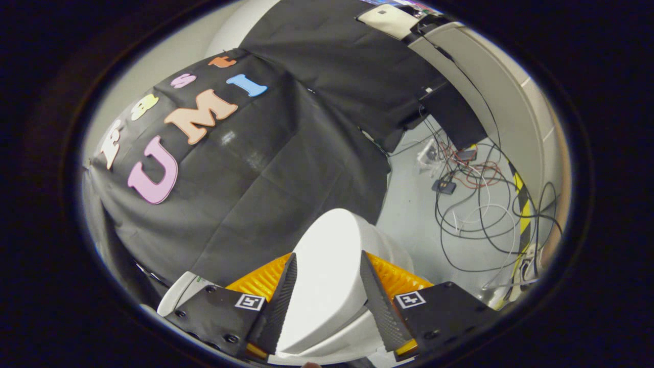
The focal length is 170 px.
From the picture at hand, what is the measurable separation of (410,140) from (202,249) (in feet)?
4.602

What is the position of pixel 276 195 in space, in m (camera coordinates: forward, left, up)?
(0.728, 0.247, -0.024)

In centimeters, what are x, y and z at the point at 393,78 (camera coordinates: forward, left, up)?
(72.5, -37.0, 76.2)

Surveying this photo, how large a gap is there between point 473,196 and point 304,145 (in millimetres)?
829

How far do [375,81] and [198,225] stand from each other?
49.79 inches

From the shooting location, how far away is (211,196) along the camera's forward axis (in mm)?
574

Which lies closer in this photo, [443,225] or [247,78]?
[443,225]

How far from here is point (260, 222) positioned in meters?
0.662

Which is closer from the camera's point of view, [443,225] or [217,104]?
[443,225]

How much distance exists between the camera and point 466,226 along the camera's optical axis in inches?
15.60

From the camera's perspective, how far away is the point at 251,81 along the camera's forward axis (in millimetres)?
741

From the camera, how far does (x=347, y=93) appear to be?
91.2cm

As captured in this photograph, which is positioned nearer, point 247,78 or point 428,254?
point 428,254

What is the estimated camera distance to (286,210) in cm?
73.4

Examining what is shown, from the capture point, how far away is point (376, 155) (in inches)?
42.47

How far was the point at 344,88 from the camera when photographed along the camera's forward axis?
0.888 metres

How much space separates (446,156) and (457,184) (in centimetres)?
21.4
